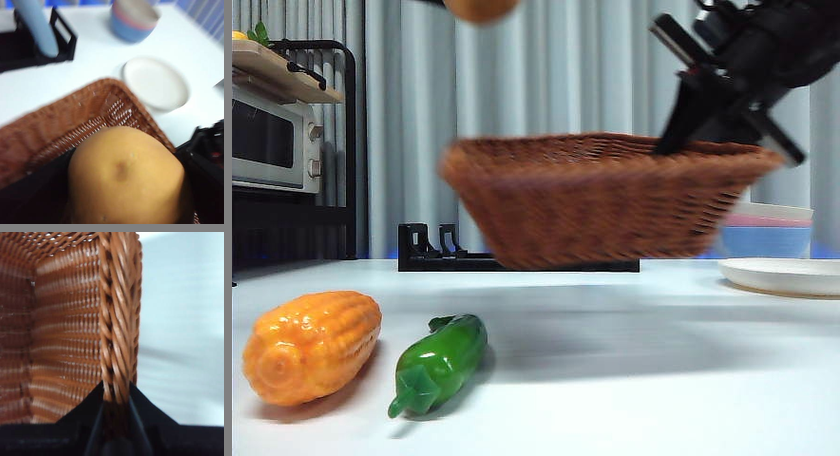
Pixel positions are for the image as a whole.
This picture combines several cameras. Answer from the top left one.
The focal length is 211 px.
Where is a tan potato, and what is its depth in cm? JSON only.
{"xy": [125, 174], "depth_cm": 8.9}
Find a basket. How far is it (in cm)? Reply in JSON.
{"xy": [37, 136], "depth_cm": 31.7}
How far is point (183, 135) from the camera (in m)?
0.551
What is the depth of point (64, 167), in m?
0.107
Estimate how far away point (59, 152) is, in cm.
35.8
